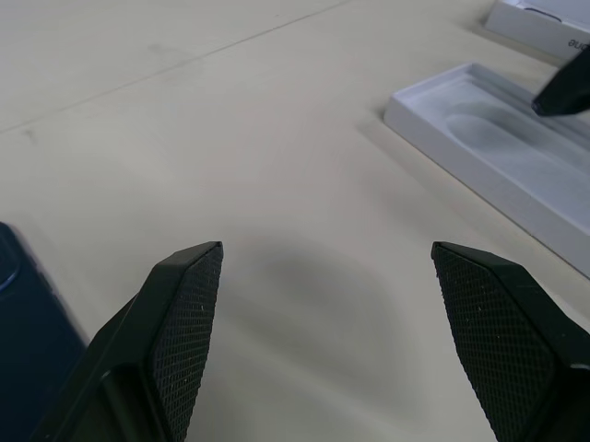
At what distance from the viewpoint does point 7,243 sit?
15.1cm

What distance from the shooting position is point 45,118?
203mm

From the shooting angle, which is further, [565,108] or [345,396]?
[565,108]

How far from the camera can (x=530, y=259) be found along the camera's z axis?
172mm

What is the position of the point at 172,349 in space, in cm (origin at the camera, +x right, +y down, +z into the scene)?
(-2.2, 2.3, 6.4)

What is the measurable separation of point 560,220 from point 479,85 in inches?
5.21

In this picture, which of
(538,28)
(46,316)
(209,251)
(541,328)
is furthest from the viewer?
(538,28)

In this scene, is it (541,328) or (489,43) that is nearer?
(541,328)

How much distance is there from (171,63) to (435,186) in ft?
0.629

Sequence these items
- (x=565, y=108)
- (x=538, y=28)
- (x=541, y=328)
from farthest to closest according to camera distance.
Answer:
(x=538, y=28) > (x=565, y=108) > (x=541, y=328)

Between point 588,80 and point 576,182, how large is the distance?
0.057m

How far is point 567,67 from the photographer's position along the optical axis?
0.187 metres

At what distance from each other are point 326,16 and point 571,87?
0.660 feet

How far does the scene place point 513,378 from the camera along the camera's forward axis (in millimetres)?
65

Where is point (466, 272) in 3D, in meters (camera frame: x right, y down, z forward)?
(0.039, 0.011, 0.083)

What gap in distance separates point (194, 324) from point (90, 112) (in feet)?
0.613

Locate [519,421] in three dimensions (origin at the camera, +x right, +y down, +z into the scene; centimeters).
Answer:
(4.0, 3.5, 6.4)

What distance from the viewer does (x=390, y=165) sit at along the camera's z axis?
0.204 m

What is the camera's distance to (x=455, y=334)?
8.7cm

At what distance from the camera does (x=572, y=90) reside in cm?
18.5

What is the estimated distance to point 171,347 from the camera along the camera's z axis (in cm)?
6.4

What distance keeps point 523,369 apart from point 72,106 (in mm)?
246
